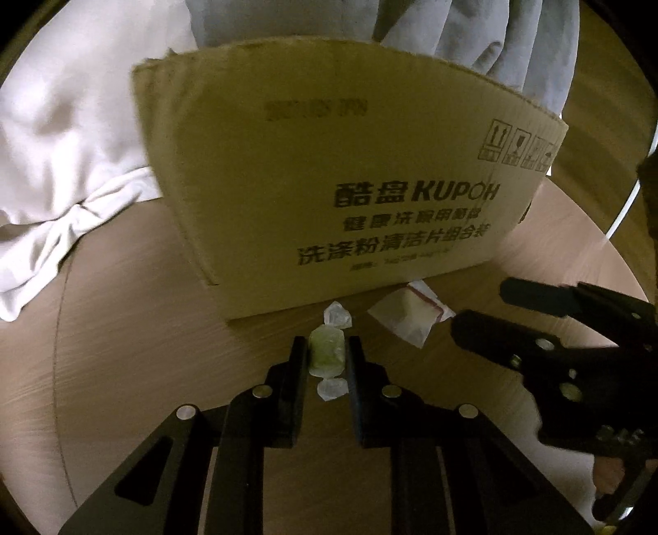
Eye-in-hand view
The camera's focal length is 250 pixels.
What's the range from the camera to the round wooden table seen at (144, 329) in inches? about 5.9 inches
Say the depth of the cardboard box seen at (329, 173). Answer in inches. about 3.5 inches
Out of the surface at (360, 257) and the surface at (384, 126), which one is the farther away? the surface at (360, 257)
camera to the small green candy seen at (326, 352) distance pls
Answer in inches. about 4.8 inches
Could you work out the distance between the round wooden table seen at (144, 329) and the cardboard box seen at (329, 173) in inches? about 6.6 inches
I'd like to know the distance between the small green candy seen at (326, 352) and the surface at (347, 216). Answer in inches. about 2.6 inches
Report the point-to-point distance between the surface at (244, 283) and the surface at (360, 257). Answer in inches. about 2.5 inches
